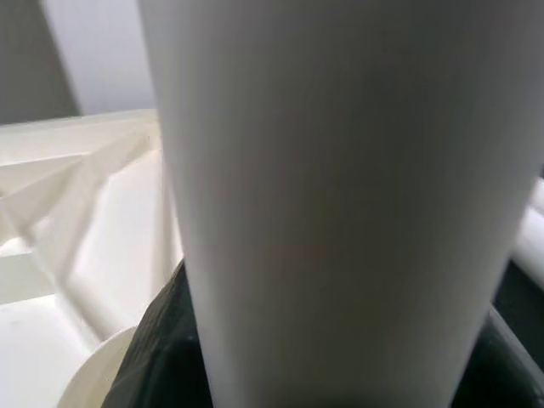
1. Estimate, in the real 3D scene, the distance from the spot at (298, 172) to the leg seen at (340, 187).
0.006m.
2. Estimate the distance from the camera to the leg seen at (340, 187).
0.045m.
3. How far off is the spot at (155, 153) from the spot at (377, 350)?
0.458m.
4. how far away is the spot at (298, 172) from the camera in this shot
0.045m.
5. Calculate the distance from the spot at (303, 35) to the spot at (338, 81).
0.006m.
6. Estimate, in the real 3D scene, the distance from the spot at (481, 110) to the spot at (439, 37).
0.012m.
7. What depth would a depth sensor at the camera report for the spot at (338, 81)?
0.040m.
